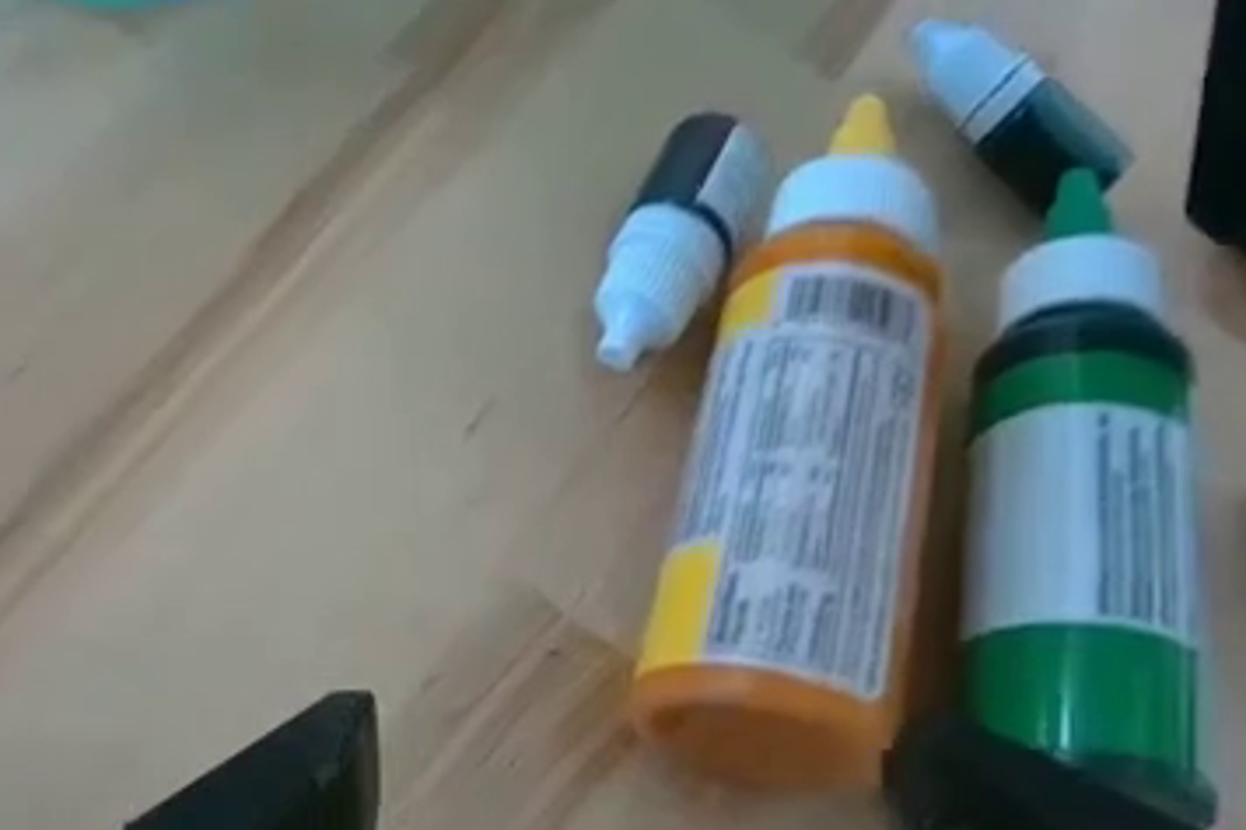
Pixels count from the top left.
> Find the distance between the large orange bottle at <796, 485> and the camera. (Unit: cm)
14.9 centimeters
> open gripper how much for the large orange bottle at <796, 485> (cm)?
3.4 centimeters
